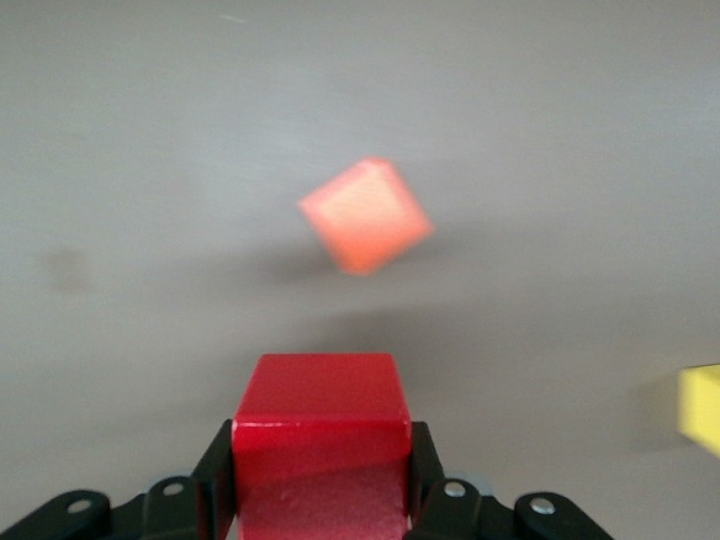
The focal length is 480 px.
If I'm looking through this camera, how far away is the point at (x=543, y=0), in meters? 0.301 meters
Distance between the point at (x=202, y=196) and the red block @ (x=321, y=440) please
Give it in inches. 8.5 inches
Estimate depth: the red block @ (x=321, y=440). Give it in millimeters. 136 millimeters
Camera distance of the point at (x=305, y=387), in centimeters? 15.3 centimeters
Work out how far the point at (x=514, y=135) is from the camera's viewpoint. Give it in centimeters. 31.3 centimeters
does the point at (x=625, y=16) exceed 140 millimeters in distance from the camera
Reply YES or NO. YES
